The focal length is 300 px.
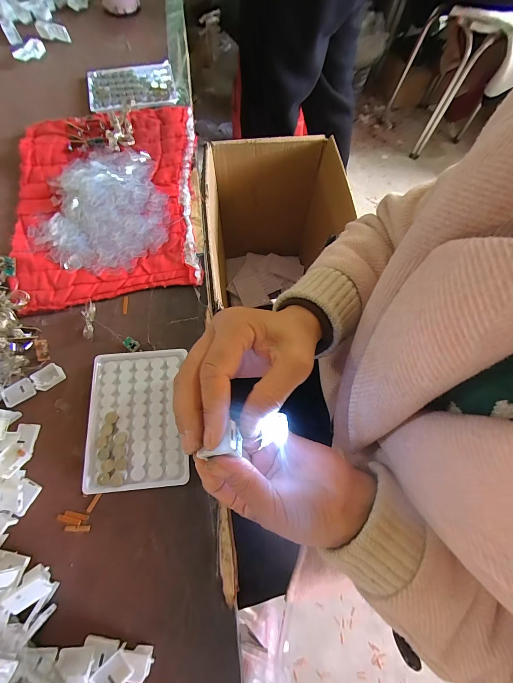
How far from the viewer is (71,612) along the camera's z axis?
0.804ft

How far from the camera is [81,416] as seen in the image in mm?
302

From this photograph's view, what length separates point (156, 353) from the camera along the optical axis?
0.311 meters

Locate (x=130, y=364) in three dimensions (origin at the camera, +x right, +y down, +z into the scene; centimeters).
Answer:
(-13.2, 2.4, 31.0)

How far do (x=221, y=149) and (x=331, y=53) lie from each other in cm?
38.9

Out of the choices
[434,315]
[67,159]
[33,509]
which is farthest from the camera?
[67,159]

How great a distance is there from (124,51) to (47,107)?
16.4 cm

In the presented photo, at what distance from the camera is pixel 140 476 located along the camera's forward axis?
27.4 cm

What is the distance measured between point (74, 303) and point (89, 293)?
0.020 m

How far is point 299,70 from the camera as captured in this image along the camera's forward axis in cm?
69.1

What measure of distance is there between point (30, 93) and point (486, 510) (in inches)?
31.48

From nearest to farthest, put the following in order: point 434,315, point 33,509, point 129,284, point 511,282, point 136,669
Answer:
point 511,282
point 434,315
point 136,669
point 33,509
point 129,284

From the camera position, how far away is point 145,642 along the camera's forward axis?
0.240 m

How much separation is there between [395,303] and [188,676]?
32.8 centimetres

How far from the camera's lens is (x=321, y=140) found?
2.492ft

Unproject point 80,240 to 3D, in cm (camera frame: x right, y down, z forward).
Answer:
(-21.3, -12.3, 35.9)

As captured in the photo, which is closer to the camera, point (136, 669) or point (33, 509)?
point (136, 669)

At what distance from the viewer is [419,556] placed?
20.6cm

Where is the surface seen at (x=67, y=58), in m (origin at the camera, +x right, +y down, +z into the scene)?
(-0.346, -0.518, 0.543)

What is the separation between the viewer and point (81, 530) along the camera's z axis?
0.264 metres

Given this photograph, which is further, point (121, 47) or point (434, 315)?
point (121, 47)

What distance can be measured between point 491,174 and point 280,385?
173mm

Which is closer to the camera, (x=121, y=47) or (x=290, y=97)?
(x=121, y=47)
